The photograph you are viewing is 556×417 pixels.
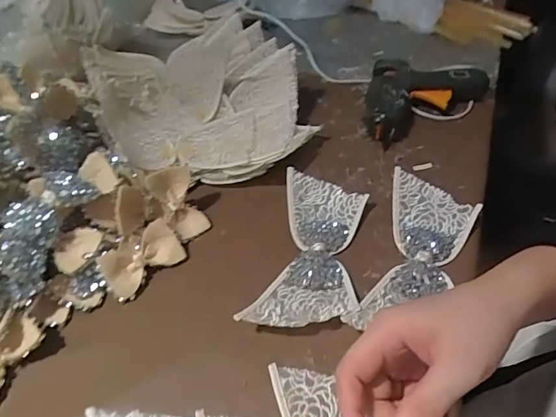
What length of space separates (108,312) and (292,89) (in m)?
0.364

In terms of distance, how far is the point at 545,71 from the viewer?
5.439 ft

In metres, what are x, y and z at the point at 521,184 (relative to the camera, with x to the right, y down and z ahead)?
(0.921, -0.092, 1.646)

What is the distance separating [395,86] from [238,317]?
1.261 ft

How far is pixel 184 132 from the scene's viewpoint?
57.8cm

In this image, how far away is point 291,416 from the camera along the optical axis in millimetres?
336

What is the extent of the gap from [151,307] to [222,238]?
0.367 feet

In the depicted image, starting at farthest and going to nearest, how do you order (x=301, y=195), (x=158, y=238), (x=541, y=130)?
(x=541, y=130) > (x=301, y=195) > (x=158, y=238)

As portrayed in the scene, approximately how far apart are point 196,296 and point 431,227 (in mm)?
270

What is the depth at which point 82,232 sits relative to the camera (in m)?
0.441

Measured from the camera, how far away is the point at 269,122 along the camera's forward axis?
23.67 inches

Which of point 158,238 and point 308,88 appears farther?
point 308,88

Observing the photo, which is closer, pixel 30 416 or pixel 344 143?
pixel 30 416

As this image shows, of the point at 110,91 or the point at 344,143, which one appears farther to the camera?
the point at 344,143

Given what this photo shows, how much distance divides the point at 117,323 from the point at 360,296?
242mm

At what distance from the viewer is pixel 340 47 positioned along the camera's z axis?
0.780 meters

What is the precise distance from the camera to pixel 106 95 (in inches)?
20.07

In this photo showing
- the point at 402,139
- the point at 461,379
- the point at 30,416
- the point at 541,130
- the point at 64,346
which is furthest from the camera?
the point at 541,130

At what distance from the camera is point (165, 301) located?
462mm

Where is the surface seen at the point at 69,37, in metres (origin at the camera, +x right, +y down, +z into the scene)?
(-0.301, -0.247, 0.629)

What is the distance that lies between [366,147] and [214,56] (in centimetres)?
23.9

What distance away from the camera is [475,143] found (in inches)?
21.98

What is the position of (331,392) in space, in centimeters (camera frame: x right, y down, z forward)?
(4.3, 14.7, 34.8)
